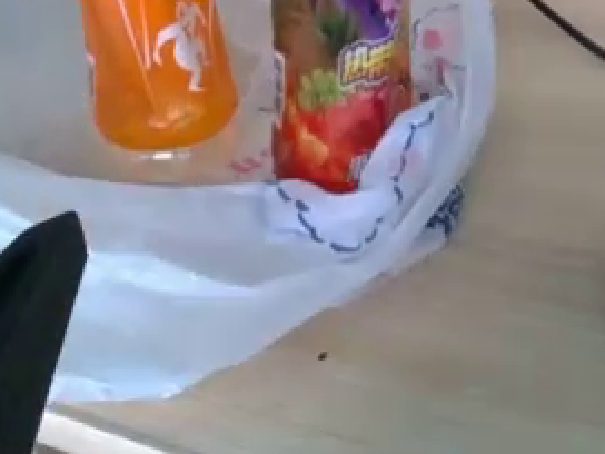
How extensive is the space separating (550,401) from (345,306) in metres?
0.08

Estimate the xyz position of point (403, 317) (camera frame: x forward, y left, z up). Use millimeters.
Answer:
(261, -37, -33)

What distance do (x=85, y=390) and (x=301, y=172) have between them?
131 mm

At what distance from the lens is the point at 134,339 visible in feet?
0.71

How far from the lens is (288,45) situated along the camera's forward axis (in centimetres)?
28.0

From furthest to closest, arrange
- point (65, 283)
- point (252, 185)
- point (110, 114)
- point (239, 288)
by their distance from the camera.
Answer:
point (110, 114), point (252, 185), point (239, 288), point (65, 283)

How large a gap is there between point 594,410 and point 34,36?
301 mm

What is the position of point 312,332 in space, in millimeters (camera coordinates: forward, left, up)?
(256, -4, -38)

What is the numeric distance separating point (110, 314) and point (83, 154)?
144 mm

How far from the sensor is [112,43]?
0.32 meters

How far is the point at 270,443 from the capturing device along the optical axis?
0.22 meters

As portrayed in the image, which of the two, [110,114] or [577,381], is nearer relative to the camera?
[577,381]

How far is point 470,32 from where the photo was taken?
341 mm

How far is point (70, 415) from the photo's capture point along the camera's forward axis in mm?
244

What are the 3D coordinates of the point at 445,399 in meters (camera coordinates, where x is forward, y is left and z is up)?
(0.231, -0.046, -0.056)

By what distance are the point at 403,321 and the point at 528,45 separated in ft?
0.82

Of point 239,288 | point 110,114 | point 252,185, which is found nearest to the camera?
point 239,288

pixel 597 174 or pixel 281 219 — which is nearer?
pixel 281 219

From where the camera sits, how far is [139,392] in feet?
0.67

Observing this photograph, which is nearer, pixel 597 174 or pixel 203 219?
pixel 203 219

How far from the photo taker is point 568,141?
353mm

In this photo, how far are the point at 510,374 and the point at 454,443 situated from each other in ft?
0.11

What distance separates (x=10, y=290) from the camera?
0.10m
